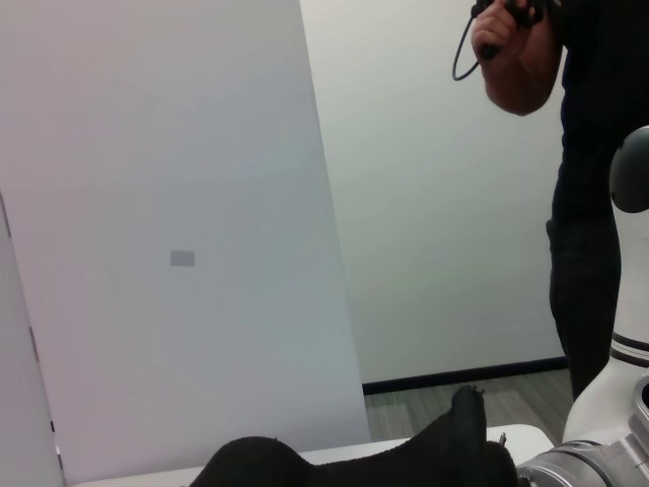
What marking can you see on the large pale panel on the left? A small grey rectangle
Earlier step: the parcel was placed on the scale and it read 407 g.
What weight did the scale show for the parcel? 407 g
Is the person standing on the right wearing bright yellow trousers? No, the trousers are dark, close to black.
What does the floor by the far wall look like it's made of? It looks like grey wood or wood-effect planks.
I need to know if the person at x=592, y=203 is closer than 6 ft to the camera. yes
